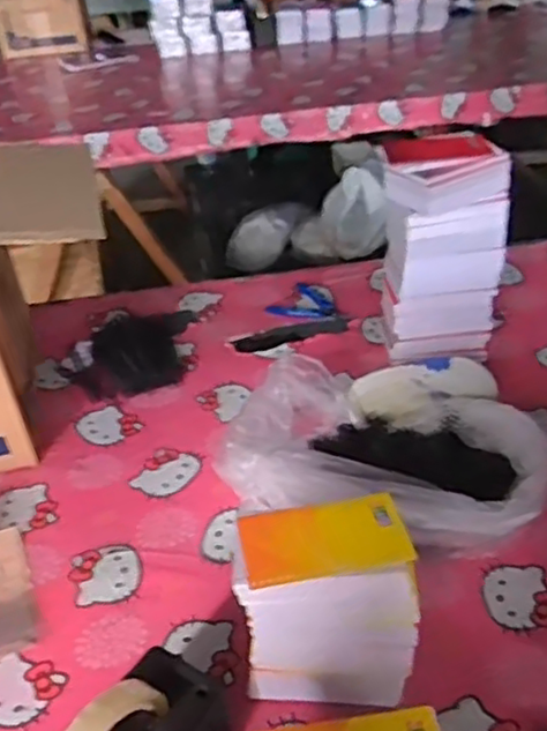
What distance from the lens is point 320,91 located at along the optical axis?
2324mm

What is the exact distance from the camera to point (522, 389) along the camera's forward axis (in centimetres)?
104.6

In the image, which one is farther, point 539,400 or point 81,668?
point 539,400

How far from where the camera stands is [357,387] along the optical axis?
97.1cm

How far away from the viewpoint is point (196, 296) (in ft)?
4.286

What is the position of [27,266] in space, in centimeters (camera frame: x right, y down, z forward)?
(-74.6, -29.7, 239.9)

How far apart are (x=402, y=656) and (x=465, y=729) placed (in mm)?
95

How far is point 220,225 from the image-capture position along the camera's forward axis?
115.26 inches

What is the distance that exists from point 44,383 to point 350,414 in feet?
1.508

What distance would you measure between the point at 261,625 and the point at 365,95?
2.041 meters

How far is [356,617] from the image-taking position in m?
0.588

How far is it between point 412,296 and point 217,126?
1.295m

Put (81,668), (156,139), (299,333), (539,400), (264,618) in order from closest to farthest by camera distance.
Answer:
(264,618), (81,668), (539,400), (299,333), (156,139)

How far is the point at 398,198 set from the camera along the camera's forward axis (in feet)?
3.143

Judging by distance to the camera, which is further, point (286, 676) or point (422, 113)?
point (422, 113)

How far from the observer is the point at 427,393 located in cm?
93.4

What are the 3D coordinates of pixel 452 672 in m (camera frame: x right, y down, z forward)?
(0.165, 0.282, 0.680)

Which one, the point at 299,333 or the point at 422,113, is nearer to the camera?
the point at 299,333

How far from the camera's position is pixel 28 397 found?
1086mm

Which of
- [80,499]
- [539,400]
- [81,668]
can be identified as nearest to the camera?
[81,668]

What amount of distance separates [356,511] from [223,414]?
0.427 m

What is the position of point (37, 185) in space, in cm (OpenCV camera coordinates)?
(-27.5, -20.9, 93.2)

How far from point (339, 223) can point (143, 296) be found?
1.199m
